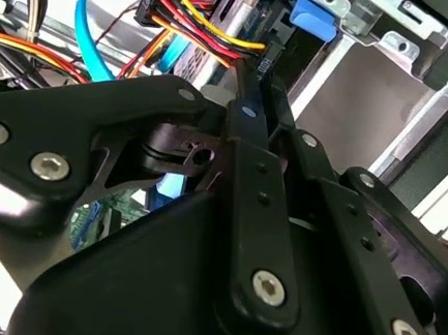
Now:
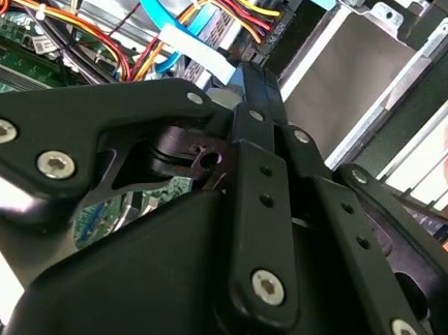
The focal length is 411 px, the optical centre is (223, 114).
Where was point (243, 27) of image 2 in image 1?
[220, 63]
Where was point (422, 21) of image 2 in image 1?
[444, 54]
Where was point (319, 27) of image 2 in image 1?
[317, 59]
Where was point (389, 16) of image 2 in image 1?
[402, 47]
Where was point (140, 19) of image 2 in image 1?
[116, 39]
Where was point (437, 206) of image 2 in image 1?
[445, 235]
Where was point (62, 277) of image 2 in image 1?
on the gripper
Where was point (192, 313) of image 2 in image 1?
on the gripper
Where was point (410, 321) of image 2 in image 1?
on the gripper
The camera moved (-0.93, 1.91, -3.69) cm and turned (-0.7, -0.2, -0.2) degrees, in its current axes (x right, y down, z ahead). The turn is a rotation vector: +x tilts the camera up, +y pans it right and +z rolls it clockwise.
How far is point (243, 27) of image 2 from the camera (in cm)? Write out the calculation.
In image 1: (220, 63)
Lens distortion: small
With the camera's turn undone = (220, 63) rotated by (0.7, 0.2, 0.2) degrees = (222, 58)
Shift in y = 58 − 27 = 31 px
Pixels from centre = 58 − 114 = -56 px
Depth = (focal length × move down − pixels from centre × move ahead) ÷ shift = (411 × 1.91 − (-56) × (-3.69)) ÷ 31 = (785.01 − 206.64) ÷ 31 = 578.37 ÷ 31 = 18.7 cm
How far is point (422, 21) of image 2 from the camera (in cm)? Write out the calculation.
In image 1: (444, 54)
Lens distortion: small
With the camera's turn undone = (444, 54) rotated by (0.7, 0.2, 0.2) degrees = (446, 50)
Shift in y = 50 − 21 = 29 px
Pixels from centre = 50 − 114 = -64 px
Depth = (focal length × move down − pixels from centre × move ahead) ÷ shift = (411 × 1.91 − (-64) × (-3.69)) ÷ 29 = (785.01 − 236.16) ÷ 29 = 548.85 ÷ 29 = 18.9 cm
